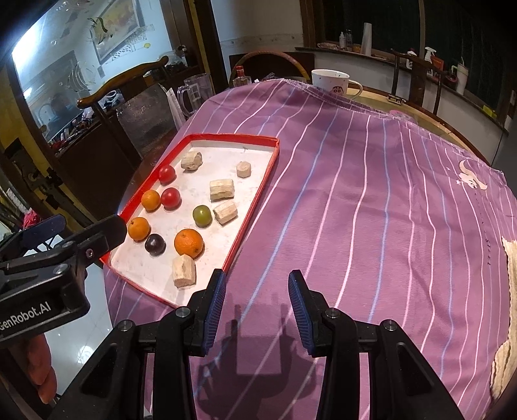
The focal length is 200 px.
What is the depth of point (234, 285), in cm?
21.2
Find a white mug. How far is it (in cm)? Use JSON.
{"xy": [332, 80], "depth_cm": 36.4}
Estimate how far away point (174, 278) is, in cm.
19.9
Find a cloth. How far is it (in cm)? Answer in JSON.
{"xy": [367, 204], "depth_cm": 24.8}
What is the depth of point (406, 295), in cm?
17.0
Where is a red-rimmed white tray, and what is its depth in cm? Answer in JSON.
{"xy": [148, 273], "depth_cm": 23.2}
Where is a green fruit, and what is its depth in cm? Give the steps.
Pixel: (202, 215)
Opposite edges: (198, 206), (207, 226)
Apparent span = √((207 - 198)² + (226 - 206)²) = 22 px
Actual span ≈ 2.9 cm
Distance = focal length · actual span / apparent span = 200 · 2.9 / 22 = 26.4 cm
